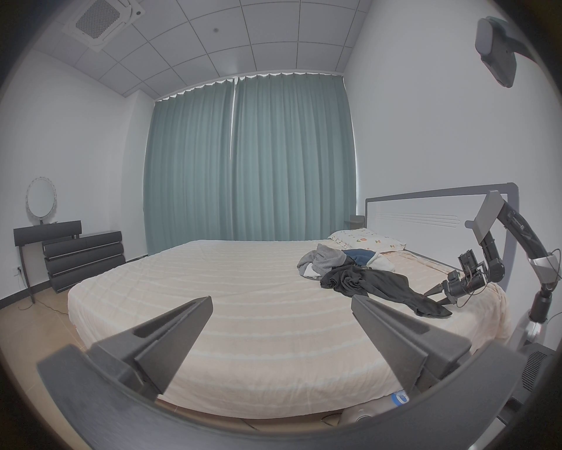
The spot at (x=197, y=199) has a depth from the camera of 1.99m.
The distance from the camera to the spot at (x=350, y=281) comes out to 0.60m.
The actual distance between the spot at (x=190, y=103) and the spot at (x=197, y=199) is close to 1.65m.
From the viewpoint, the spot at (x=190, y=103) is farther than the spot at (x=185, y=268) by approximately 1.04m.
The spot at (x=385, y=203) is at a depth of 1.21m.
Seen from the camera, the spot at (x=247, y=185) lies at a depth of 1.94m.
